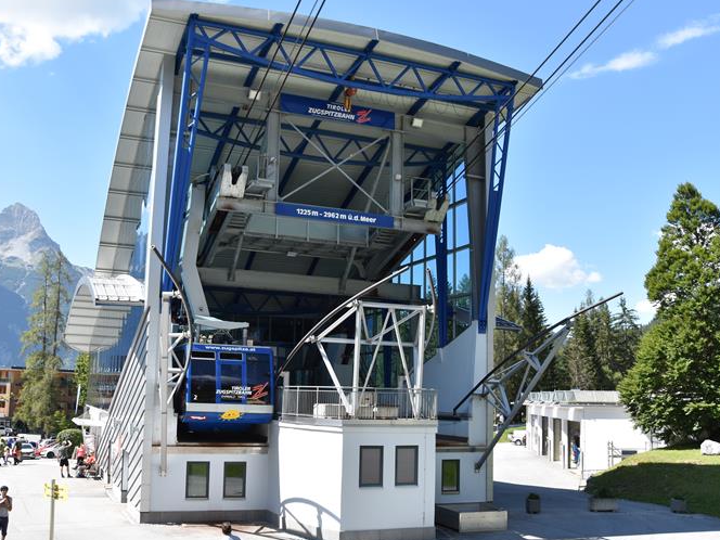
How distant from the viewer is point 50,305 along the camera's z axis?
74968 mm

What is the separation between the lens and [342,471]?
21943 millimetres

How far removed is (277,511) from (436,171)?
18.2 m

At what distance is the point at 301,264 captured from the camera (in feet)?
131

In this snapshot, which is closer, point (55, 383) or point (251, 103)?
point (251, 103)

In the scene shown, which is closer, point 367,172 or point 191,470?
point 191,470

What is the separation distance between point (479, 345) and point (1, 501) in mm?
18899

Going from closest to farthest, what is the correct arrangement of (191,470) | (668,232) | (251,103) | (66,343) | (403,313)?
(191,470)
(251,103)
(403,313)
(668,232)
(66,343)

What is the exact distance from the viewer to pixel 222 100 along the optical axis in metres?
30.1

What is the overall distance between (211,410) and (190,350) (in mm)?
3060

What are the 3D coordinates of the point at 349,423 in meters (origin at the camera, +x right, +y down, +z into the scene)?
(-0.31, 4.54, 22.29)

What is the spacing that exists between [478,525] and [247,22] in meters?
18.6

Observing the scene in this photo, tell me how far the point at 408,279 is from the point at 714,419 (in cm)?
1668

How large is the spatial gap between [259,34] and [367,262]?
50.8 ft

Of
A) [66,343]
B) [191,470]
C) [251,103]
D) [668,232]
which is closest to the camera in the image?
[191,470]

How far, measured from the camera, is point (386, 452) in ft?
74.5

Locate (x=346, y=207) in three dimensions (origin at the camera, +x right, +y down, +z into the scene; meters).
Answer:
(-0.72, -3.26, 39.54)

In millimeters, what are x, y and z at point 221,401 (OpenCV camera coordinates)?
(-4877, 4644, 26374)

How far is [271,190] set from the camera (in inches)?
1104

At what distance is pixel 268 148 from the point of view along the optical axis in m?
28.4

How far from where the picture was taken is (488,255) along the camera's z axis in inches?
1245

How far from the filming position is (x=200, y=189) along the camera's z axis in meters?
34.7

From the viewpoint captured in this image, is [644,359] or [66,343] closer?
[644,359]
